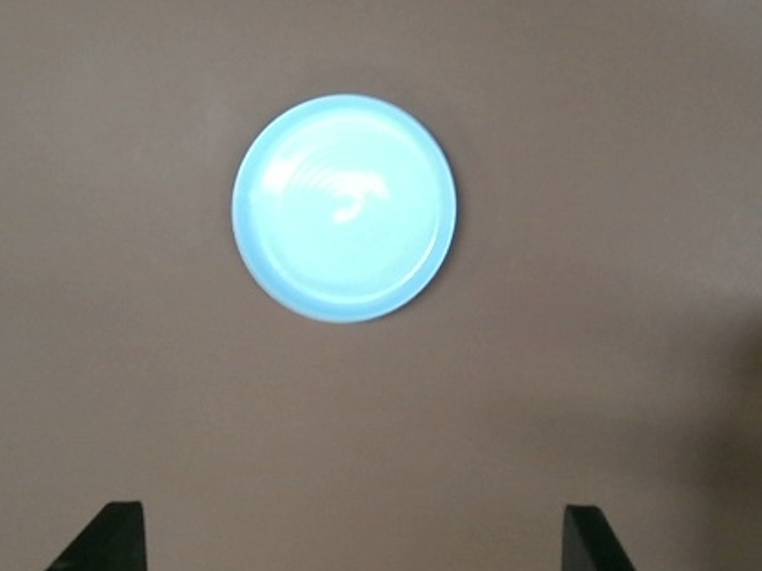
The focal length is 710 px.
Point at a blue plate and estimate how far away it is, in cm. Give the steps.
Position in the image: (345, 194)
Endpoints: (344, 96), (344, 321)
Size in pixels = 321 - 96 = 225 px
Actual size ~ 18.7 cm
Distance = focal length * actual size / size in pixels = 710 * 18.7 / 225 = 59.0 cm
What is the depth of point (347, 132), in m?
0.593
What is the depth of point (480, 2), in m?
0.585
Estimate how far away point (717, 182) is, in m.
0.575
